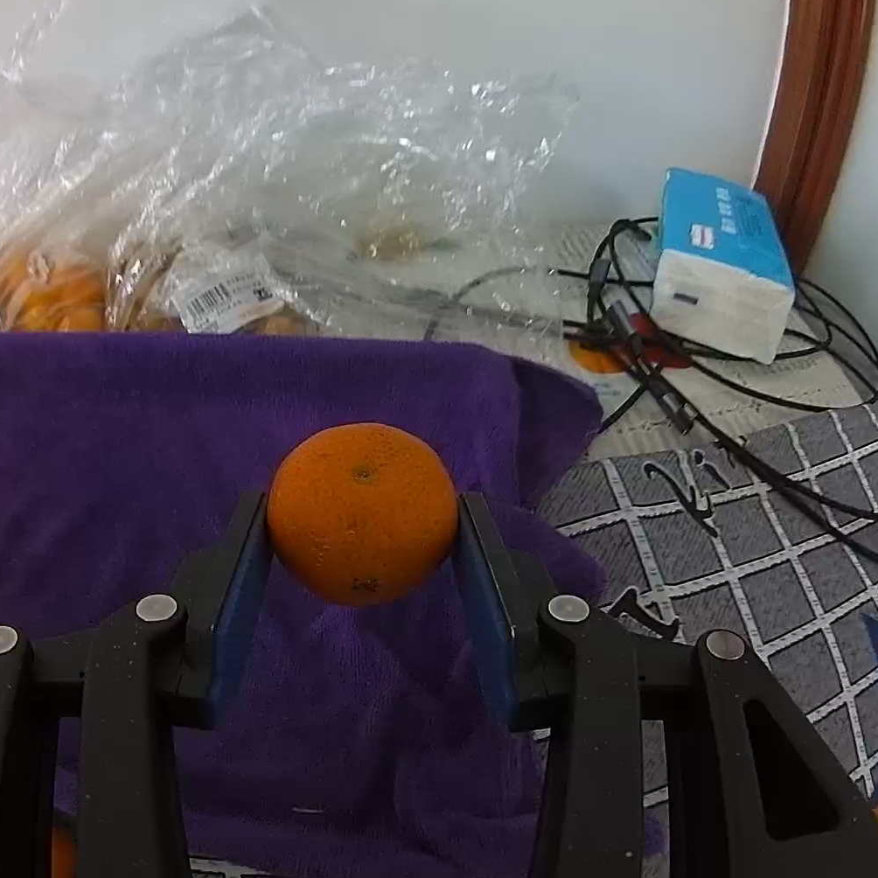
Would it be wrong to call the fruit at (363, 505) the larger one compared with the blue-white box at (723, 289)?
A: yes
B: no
A: yes

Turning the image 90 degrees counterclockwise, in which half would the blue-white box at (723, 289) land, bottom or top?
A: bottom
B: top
B: top

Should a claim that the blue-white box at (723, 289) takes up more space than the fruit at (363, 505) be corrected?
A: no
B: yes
A: no

